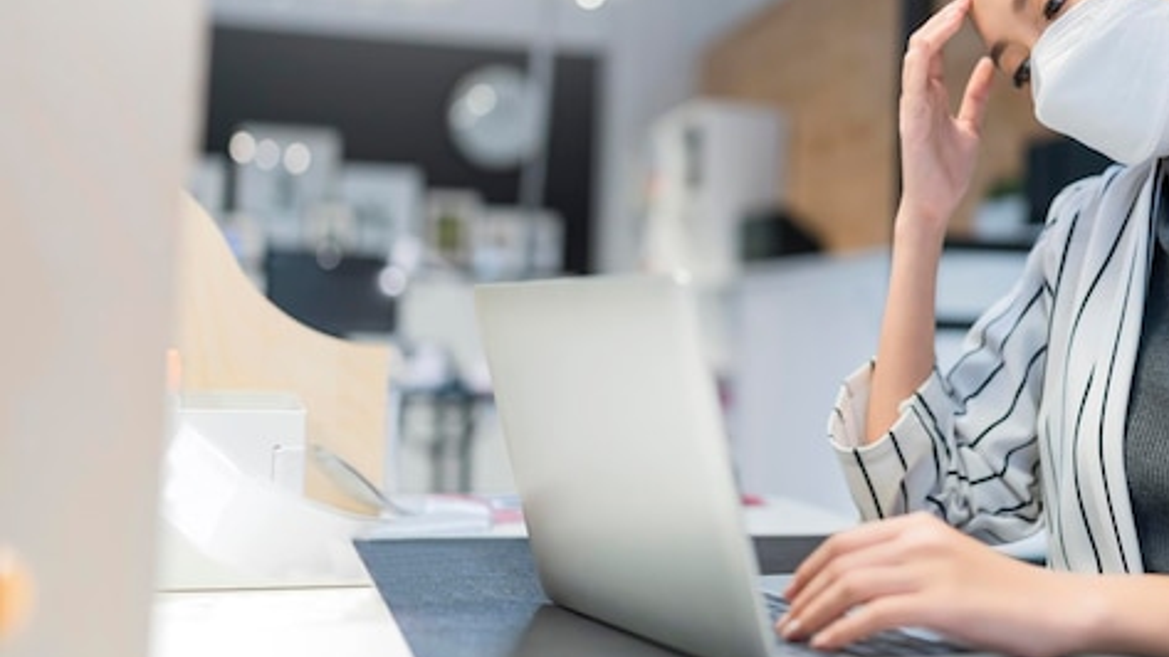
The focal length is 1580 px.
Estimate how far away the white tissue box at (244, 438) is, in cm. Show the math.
Edge pixels: (176, 418), (306, 418)
Physical size ≈ 9.4 cm
Size in pixels = 306 − 176 = 130 px
Depth = focal length × physical size / size in pixels = 1580 × 9.4 / 130 = 114.2 cm
